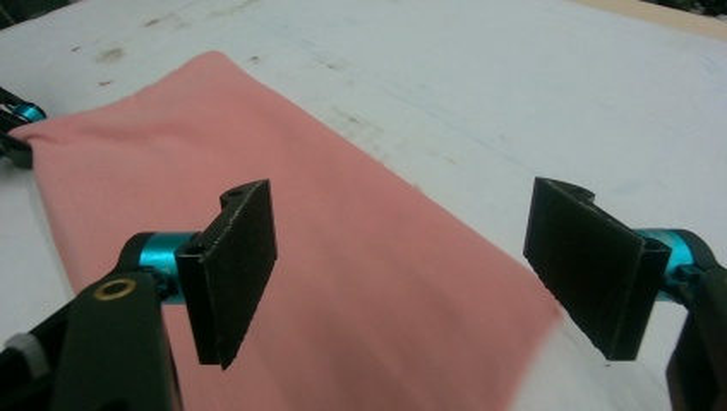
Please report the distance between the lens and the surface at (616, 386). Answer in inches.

~5.7 in

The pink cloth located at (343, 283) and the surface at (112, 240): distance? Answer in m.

~0.141 m

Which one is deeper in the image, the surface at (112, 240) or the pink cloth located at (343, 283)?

the surface at (112, 240)

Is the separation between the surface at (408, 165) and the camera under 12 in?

yes

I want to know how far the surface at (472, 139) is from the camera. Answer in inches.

~9.4 in

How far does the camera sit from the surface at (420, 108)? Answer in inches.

~10.3 in

